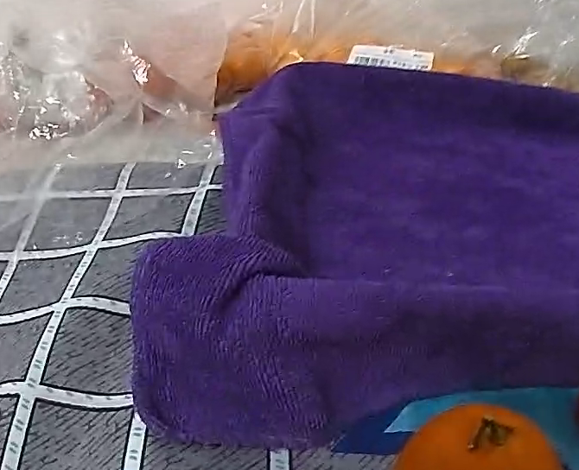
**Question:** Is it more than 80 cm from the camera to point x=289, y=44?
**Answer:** No

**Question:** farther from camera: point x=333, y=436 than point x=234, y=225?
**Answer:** No

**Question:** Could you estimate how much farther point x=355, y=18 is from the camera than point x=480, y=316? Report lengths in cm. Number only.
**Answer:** 23.1

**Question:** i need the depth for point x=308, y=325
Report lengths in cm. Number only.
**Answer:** 13.9

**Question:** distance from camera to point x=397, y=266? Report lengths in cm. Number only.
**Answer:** 20.4

